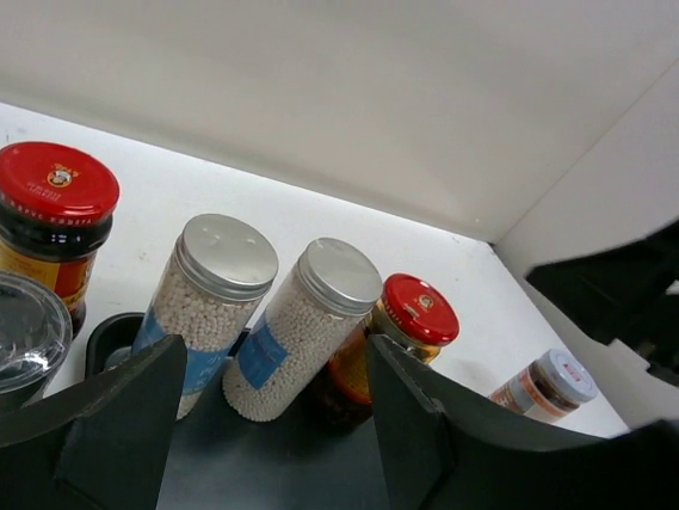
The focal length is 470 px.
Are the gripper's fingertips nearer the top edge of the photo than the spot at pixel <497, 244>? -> No.
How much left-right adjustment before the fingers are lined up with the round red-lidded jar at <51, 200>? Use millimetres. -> Probably 119 mm left.
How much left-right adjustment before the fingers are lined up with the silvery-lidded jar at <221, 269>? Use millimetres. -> Probably 30 mm left.
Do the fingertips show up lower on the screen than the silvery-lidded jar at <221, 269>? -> Yes.
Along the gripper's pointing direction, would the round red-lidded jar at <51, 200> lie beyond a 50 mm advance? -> yes
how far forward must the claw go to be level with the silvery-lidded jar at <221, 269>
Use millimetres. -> Still 82 mm.
